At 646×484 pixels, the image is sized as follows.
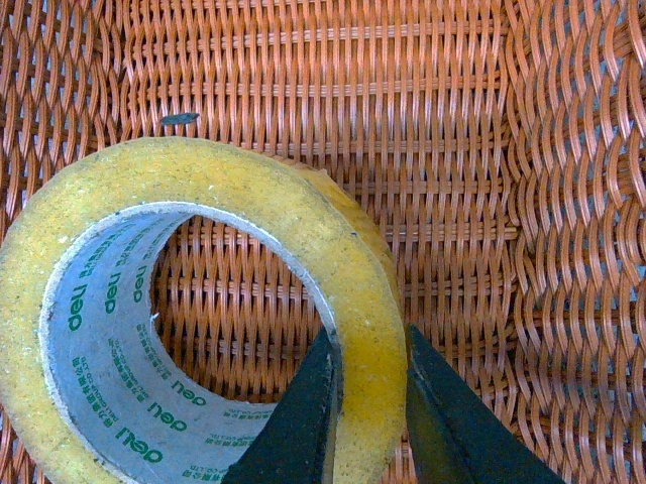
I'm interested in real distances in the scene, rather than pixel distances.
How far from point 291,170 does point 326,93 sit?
0.294 feet

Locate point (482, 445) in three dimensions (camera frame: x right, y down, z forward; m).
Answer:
(0.025, 0.032, 0.064)

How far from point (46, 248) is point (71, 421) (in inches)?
1.69

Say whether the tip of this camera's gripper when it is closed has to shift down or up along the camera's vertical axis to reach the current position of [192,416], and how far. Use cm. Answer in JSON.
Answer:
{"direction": "down", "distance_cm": 3.4}

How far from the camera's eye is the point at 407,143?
163 mm

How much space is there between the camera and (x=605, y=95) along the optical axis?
12.6 centimetres

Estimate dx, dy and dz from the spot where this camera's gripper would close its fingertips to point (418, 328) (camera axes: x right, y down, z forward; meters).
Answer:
(0.029, 0.009, 0.055)

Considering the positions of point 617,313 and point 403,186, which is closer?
point 617,313

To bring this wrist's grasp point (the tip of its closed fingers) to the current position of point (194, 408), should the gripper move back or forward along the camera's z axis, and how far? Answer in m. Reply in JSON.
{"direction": "forward", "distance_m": 0.037}

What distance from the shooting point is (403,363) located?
89 millimetres

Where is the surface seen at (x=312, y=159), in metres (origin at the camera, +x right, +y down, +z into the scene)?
(-0.005, -0.036, 0.166)

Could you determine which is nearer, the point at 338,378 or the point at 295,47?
the point at 338,378

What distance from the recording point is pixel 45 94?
154 mm

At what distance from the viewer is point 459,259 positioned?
0.156m

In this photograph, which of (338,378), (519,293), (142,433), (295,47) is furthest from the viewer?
(295,47)

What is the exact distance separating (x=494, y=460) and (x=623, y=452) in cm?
9.2

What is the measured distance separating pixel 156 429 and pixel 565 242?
14.5 cm

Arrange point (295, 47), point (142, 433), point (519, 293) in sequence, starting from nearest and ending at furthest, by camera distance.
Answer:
point (142, 433) < point (519, 293) < point (295, 47)

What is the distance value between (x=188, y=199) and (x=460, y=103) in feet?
0.406

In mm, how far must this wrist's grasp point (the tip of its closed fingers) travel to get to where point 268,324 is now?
68

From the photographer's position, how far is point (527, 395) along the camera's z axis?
0.483 feet

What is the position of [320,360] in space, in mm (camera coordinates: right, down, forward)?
(-1, 24, 84)

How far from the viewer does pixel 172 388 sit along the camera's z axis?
142mm

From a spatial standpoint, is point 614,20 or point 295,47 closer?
point 614,20

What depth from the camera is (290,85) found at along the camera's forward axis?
0.169m

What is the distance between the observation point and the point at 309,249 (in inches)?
3.50

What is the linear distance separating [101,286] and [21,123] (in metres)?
0.079
